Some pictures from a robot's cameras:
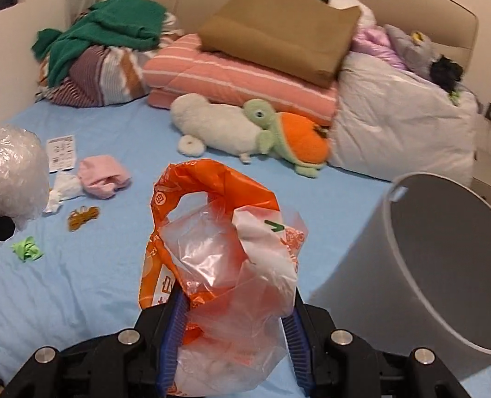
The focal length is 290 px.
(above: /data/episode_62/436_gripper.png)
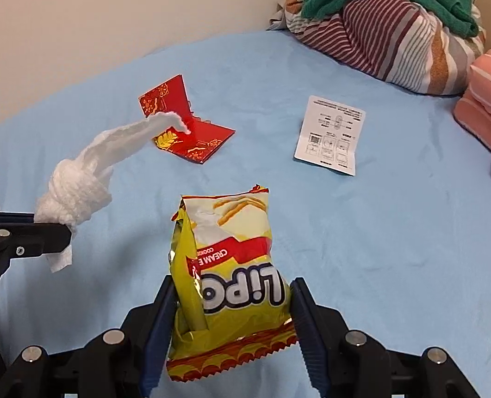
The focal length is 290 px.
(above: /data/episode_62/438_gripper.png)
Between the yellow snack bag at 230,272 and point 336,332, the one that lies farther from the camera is the yellow snack bag at 230,272.
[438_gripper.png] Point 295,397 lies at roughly 0.200 m from the camera.
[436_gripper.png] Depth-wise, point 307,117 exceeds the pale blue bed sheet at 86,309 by 0.343 m.
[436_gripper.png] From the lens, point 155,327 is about 0.079 m away.
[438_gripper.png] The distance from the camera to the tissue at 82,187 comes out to 0.135 m.
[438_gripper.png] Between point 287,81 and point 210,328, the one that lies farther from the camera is point 287,81.
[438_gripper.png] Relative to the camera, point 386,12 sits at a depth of 0.459 m.
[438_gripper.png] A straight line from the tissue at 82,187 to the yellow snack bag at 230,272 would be 0.093 m long.
